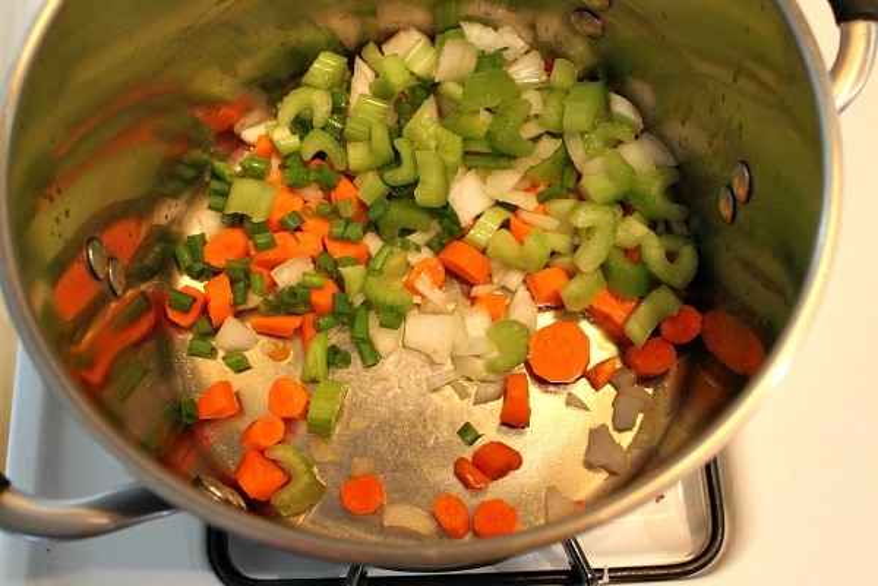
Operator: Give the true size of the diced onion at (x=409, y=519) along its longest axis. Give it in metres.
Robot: 0.019
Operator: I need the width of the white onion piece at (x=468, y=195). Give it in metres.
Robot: 0.016
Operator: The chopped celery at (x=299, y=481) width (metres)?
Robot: 0.018
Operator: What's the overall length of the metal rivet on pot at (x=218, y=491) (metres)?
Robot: 0.018
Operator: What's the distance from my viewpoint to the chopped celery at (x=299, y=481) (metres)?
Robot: 0.424
